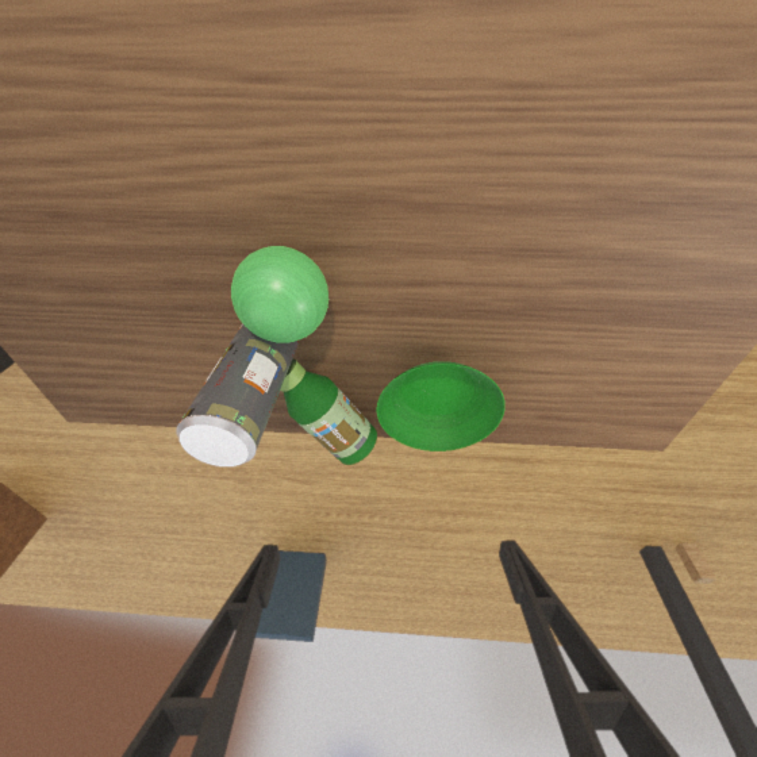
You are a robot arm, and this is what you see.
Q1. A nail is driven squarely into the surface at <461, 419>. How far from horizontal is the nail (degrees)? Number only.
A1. 41

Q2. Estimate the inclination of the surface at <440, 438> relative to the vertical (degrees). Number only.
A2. 35

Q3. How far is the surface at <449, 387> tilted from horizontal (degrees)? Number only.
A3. 0

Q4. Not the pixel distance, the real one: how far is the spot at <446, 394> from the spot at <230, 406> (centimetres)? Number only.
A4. 21.7

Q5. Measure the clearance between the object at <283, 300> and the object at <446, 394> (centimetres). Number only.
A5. 8.4

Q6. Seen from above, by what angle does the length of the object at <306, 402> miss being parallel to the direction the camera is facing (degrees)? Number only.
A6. 36

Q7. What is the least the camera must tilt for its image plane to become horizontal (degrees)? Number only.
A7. 42

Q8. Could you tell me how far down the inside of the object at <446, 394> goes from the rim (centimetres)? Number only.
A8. 3.1

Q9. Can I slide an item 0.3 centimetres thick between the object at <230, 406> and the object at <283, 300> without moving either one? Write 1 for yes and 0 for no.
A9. 1

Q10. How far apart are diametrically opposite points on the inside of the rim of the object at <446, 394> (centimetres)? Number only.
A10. 12.1

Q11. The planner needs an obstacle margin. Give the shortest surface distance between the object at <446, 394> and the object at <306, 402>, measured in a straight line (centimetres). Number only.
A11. 1.9

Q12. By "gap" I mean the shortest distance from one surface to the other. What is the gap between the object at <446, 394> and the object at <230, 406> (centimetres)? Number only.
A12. 8.7

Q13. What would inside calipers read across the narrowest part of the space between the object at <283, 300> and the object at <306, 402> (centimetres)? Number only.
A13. 4.0

